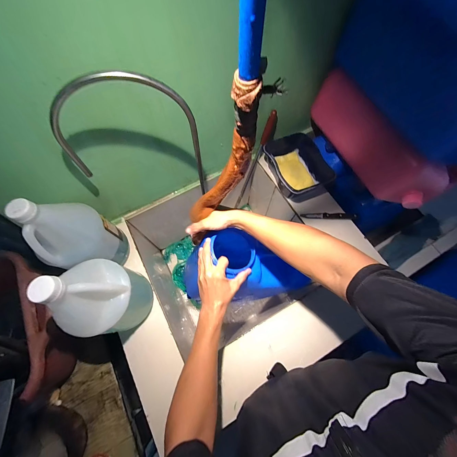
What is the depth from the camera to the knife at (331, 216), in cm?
67.6
